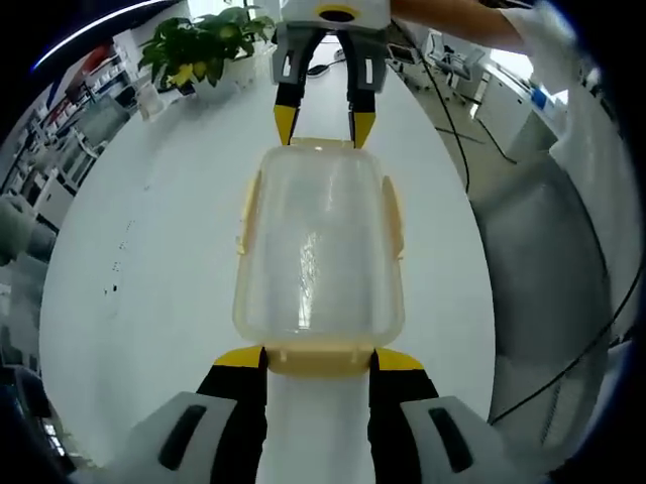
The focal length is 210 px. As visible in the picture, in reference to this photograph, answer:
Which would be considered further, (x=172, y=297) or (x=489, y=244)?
(x=489, y=244)

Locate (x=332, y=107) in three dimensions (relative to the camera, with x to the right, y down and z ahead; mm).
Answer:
(28, -318, 399)

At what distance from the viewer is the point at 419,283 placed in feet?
0.77

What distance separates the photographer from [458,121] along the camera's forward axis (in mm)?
1769

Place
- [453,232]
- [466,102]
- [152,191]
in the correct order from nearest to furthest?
1. [453,232]
2. [152,191]
3. [466,102]

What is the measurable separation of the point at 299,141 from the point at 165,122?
24.59 inches

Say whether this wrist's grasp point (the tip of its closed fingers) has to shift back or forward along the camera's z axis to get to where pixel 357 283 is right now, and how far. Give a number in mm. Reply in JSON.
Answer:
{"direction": "forward", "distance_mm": 57}

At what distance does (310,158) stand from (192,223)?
20.8cm

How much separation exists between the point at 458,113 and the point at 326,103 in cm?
268.2

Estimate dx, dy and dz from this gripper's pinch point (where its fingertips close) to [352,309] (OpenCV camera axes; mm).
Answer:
(30, -1, 49)

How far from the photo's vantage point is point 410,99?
1.414 ft

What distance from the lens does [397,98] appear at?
42.9cm

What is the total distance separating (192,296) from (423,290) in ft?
0.94

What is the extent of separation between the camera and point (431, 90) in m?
2.12

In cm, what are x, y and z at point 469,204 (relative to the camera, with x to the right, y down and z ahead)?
(24.7, -7.5, 28.2)

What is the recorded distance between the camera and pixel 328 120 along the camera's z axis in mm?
373

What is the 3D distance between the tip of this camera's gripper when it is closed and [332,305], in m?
0.05

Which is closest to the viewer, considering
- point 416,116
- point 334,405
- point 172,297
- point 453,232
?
point 334,405

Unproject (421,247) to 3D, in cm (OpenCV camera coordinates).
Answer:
(13.1, -0.3, 25.3)

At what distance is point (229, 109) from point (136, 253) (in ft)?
1.35

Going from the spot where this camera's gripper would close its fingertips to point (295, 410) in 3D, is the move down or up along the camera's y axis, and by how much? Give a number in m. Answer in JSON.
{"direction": "down", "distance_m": 0.121}

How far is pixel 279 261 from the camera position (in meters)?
0.19

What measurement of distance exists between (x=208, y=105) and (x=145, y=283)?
0.53 metres

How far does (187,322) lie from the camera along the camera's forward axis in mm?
220

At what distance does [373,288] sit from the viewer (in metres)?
0.18

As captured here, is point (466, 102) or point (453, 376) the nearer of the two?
point (453, 376)

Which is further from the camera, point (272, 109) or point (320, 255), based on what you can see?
point (272, 109)
